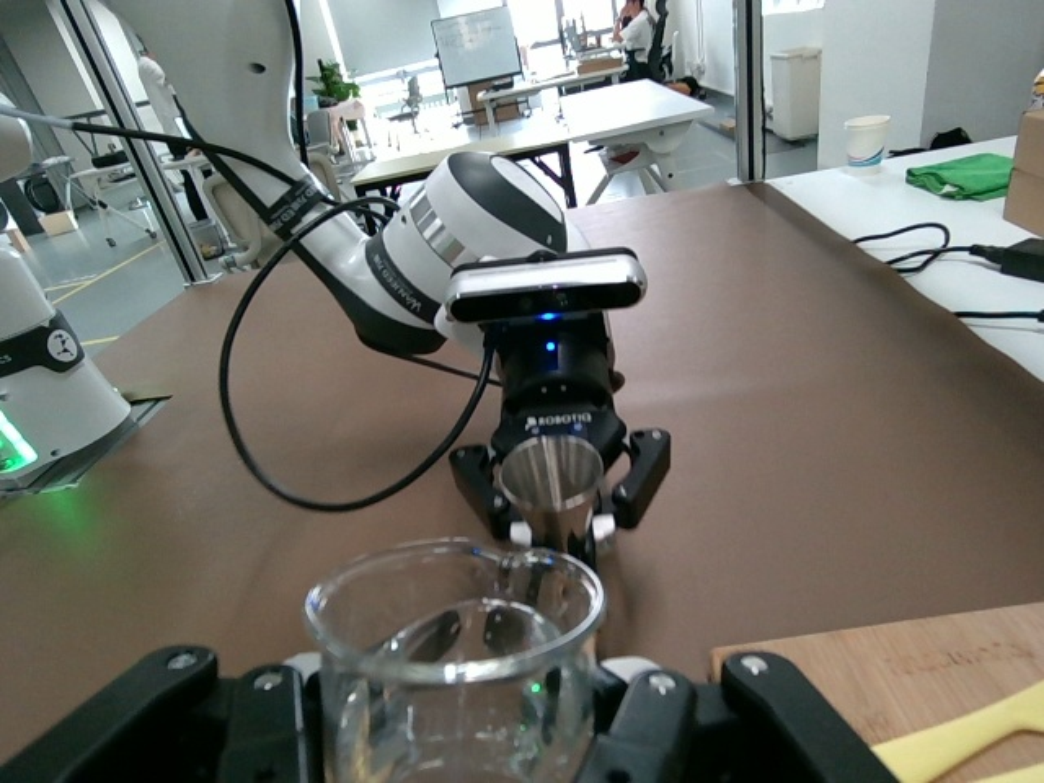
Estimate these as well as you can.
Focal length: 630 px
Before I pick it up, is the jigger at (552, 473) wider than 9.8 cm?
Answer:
No.
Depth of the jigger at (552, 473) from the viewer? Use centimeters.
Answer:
31 cm.
